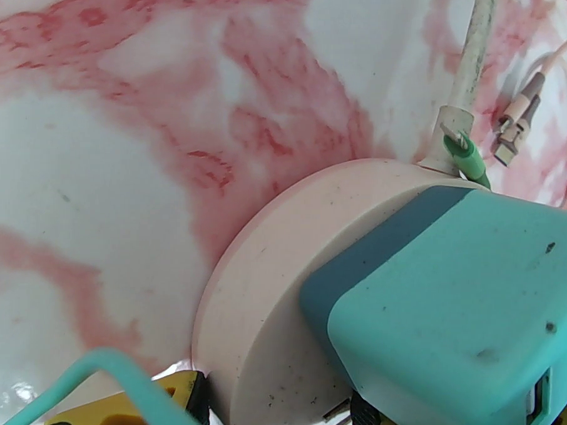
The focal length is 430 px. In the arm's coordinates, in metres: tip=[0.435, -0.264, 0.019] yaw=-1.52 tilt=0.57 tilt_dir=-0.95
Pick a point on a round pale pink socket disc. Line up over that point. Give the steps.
Round pale pink socket disc: pixel (266, 260)
Spot straight below the gripper: (255, 376)
Offset right in the image ≈ 0.003 m
Offset up in the image ≈ 0.029 m
Image right, in the arm's axes = (cos(yaw), sin(yaw)) = (cos(-1.52), sin(-1.52)) = (0.051, -0.999)
Image up, in the arm's axes = (-sin(yaw), cos(yaw)) = (0.999, 0.051)
Move = offset right × image right + offset up × image up = 0.003 × (0.051, -0.999) + 0.029 × (0.999, 0.051) = (0.029, -0.002) m
Goal = tip + move = (0.435, -0.264) + (0.029, -0.002) = (0.464, -0.266) m
Distance to move = √(0.029² + (-0.002)²) = 0.029 m
Already lined up (within 0.02 m)? 0.029 ≥ 0.02, so no
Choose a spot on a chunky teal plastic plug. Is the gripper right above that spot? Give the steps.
Chunky teal plastic plug: pixel (472, 310)
Spot straight below the gripper: (255, 376)
Offset right in the image ≈ 0.011 m
Offset up in the image ≈ 0.033 m
Image right, in the arm's axes = (cos(yaw), sin(yaw)) = (cos(-1.52), sin(-1.52)) = (0.051, -0.999)
Image up, in the arm's axes = (-sin(yaw), cos(yaw)) = (0.999, 0.051)
Move = offset right × image right + offset up × image up = 0.011 × (0.051, -0.999) + 0.033 × (0.999, 0.051) = (0.034, -0.009) m
Goal = tip + move = (0.435, -0.264) + (0.034, -0.009) = (0.469, -0.273) m
Distance to move = √(0.034² + (-0.009)²) = 0.035 m
Lined up (within 0.02 m)? 0.035 ≥ 0.02, so no
